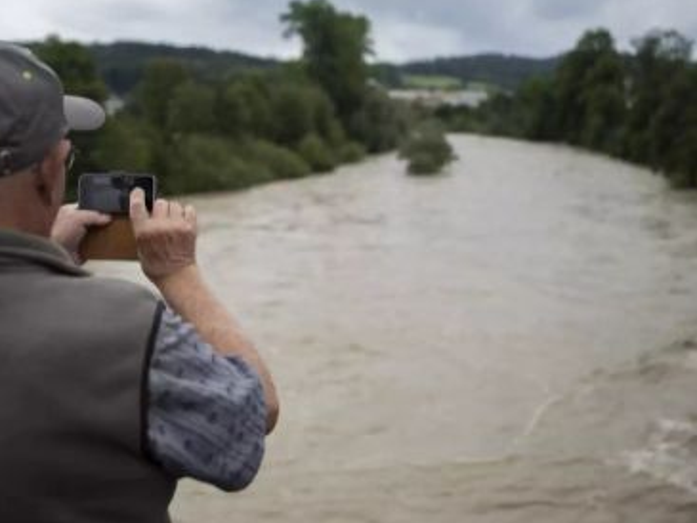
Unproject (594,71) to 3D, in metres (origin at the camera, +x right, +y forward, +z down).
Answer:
(15.01, 63.80, -11.62)

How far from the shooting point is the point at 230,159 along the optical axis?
3515 cm

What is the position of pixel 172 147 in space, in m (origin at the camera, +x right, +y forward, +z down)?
(-5.62, 32.55, -3.64)

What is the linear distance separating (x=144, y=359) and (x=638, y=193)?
3448cm

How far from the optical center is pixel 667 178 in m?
39.8

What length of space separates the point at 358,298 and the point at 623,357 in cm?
483

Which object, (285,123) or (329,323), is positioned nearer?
(329,323)

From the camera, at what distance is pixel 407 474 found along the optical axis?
9730 millimetres

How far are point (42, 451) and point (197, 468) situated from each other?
6.8 inches

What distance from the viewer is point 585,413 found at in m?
11.5

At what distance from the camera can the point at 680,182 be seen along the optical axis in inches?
1428

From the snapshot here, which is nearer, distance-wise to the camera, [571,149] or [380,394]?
[380,394]

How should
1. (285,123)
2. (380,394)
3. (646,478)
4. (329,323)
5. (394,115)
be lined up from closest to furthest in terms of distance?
(646,478), (380,394), (329,323), (285,123), (394,115)

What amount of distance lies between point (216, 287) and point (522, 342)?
584cm

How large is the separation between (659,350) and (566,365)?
1.65m

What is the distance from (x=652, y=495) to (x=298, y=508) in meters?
3.18

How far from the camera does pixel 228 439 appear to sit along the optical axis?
117 cm

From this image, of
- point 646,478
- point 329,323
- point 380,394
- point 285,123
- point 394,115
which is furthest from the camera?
point 394,115

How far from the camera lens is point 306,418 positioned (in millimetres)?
11024

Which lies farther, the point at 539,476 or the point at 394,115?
the point at 394,115

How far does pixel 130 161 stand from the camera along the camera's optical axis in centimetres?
2668

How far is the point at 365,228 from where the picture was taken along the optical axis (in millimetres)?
25514

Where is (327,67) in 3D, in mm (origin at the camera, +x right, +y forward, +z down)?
(-1147, 55081, -10396)
